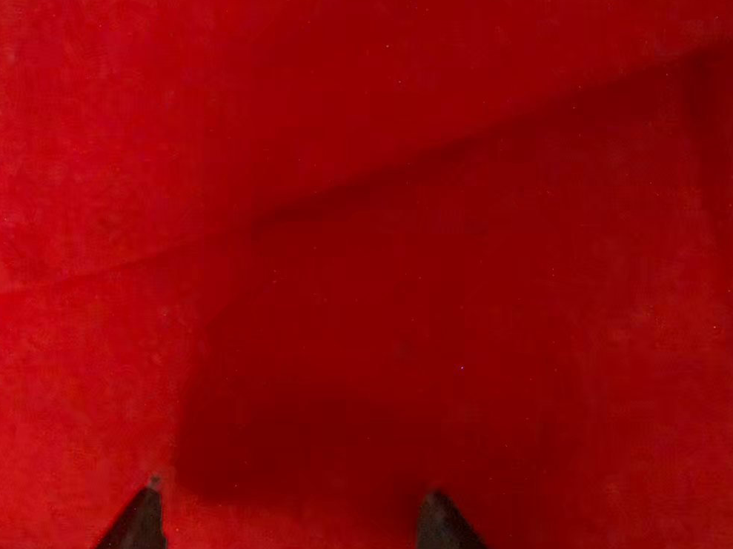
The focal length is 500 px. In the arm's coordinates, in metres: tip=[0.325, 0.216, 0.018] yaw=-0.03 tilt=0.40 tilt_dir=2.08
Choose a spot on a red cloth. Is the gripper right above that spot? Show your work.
Red cloth: at (265, 142)
Where the gripper would land: (290, 502)
Offset right in the image ~ -0.004 m
Offset up in the image ~ 0.065 m
Image right, in the arm's axes = (cos(yaw), sin(yaw)) = (cos(-0.03), sin(-0.03)) = (1.000, -0.030)
Image up, in the arm's axes = (-sin(yaw), cos(yaw)) = (0.030, 1.000)
Move = offset right * image right + offset up * image up = -0.004 * (1.000, -0.030) + 0.065 * (0.030, 1.000) = (-0.002, 0.065) m
New position = tip + move = (0.325, 0.216) + (-0.002, 0.065) = (0.323, 0.281) m
Length of the move = sqrt((-0.002)**2 + 0.065**2) = 0.065 m
Lined up (within 0.02 m)? 0.065 >= 0.02, so no
